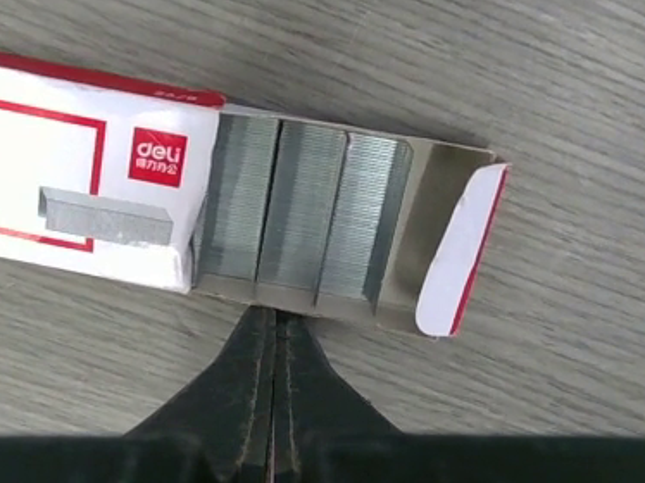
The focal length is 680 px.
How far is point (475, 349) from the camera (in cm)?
15.2
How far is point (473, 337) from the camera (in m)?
0.151
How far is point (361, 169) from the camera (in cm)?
13.6
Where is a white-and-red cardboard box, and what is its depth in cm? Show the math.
Position in the image: (2, 154)
Edges: (145, 285), (183, 91)
Apparent span = √((183 − 145)² + (285 − 91)²) = 198 px
Real span ≈ 3.9 cm
Depth = focal length × real span ÷ apparent span = 680 × 3.9 ÷ 198 = 13.4 cm
